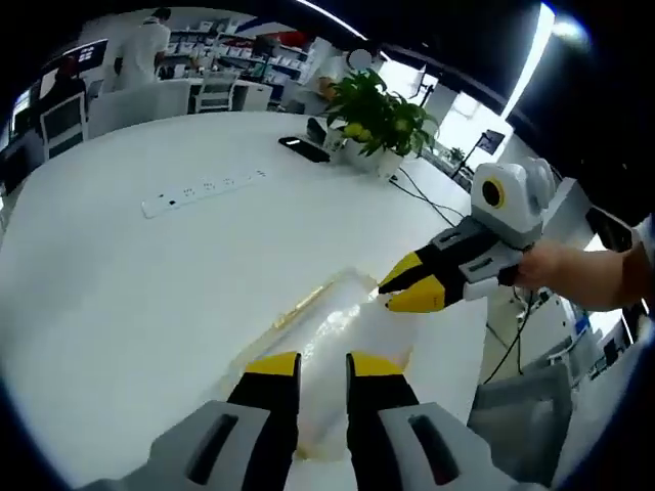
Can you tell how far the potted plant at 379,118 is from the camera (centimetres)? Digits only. 52.1
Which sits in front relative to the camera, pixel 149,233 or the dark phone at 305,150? pixel 149,233
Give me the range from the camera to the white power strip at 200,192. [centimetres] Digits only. 33.1
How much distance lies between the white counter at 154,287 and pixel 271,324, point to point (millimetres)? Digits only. 150
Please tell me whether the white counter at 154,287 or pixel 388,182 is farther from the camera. pixel 388,182
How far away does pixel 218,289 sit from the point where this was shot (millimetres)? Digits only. 230
